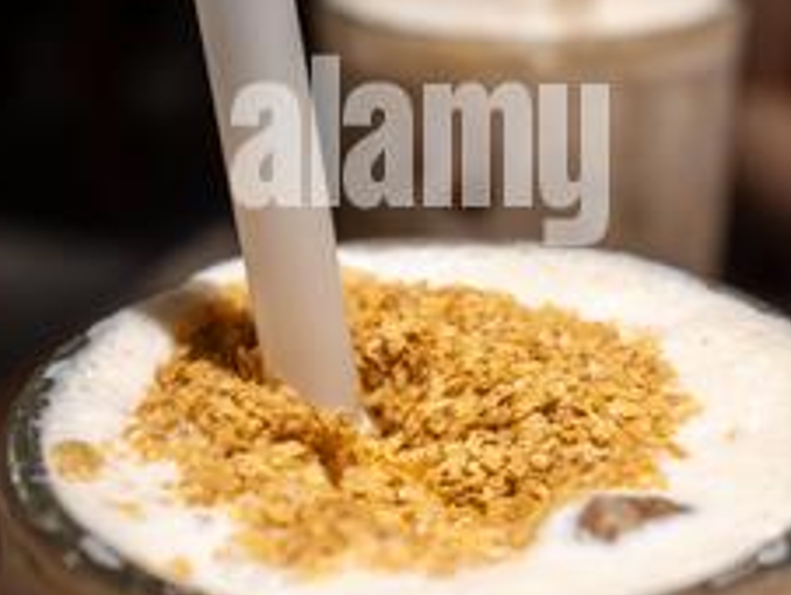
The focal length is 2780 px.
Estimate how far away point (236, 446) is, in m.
0.318
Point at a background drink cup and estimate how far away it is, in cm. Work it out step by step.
Location: (565, 54)
Opposite edges: (316, 5), (729, 155)
Size in the image = sqrt((729 - 316)**2 + (155 - 5)**2) = 439 px
Physical size ~ 8.1 cm
Depth = focal length * physical size / size in the image = 2780 * 8.1 / 439 = 51.3 cm
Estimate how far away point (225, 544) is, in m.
0.294
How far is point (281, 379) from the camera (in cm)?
33.1
